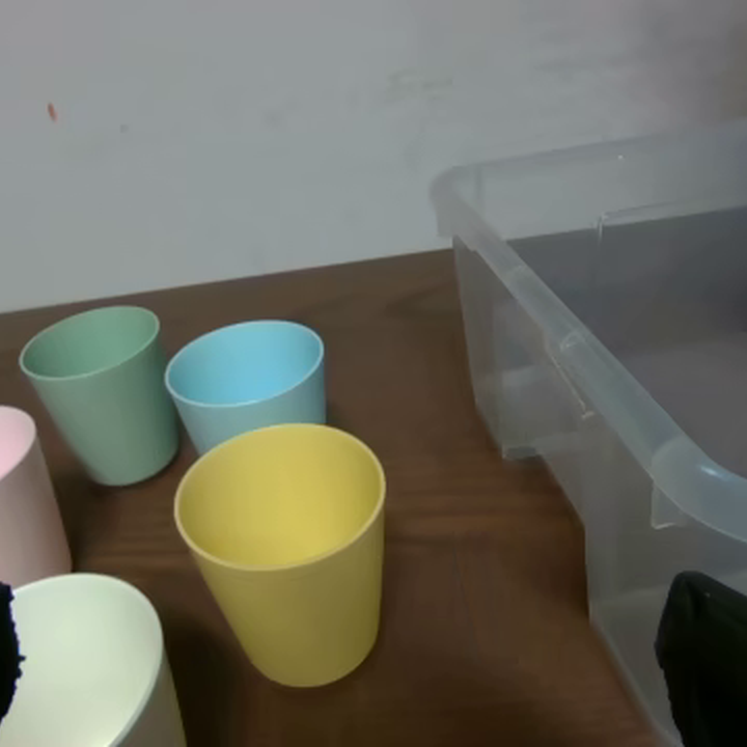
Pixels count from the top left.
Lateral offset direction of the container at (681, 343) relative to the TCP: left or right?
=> right
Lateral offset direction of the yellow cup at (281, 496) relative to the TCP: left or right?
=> left
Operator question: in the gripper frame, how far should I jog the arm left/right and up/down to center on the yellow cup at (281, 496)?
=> 1.8cm left and 9.9cm down
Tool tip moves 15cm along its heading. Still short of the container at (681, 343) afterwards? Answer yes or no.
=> yes
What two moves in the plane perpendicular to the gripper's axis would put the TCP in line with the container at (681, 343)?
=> 22.2cm right and 9.3cm down
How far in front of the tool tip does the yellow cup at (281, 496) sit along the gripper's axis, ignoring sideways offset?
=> around 16.3cm
